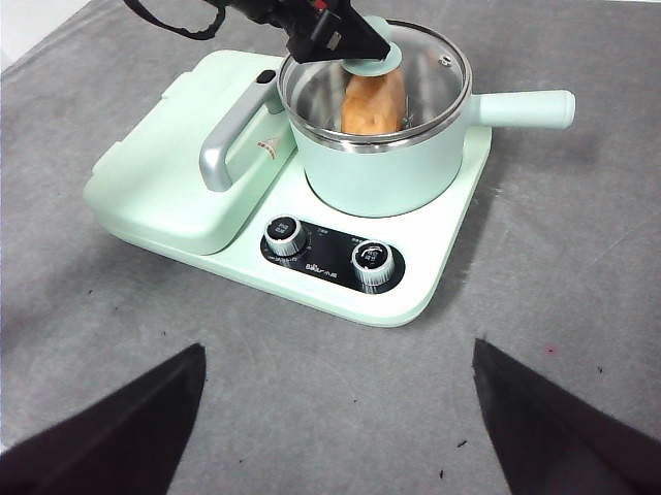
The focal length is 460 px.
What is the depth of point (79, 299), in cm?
49.5
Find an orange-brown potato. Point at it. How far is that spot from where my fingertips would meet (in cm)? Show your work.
Where the fingertips would meet: at (342, 357), depth ~ 12.3 cm
Orange-brown potato: at (375, 102), depth ~ 38.4 cm
Ahead = object depth - fingertip depth = 38.4 - 12.3 = 26.1 cm
Right of the fingertips ~ 2.9 cm
Down from the fingertips ~ -14.8 cm
Distance = sqrt(ahead**2 + right**2 + down**2) = sqrt(26.1**2 + 2.9**2 + (-14.8)**2) = 30.1 cm
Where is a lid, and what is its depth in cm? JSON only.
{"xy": [435, 67], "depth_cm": 40.0}
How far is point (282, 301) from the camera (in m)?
0.451
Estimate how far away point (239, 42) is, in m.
0.739
